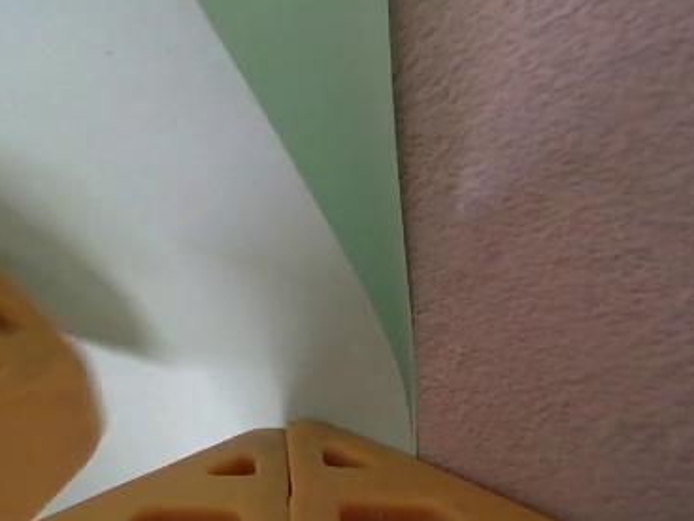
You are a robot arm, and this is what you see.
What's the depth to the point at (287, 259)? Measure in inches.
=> 3.1 inches
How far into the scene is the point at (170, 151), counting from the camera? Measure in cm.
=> 7.9 centimetres
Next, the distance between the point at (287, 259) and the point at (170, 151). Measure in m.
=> 0.017 metres
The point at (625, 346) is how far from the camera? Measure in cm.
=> 5.9 centimetres
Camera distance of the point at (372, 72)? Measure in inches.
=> 2.4 inches
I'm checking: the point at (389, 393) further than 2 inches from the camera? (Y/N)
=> Y
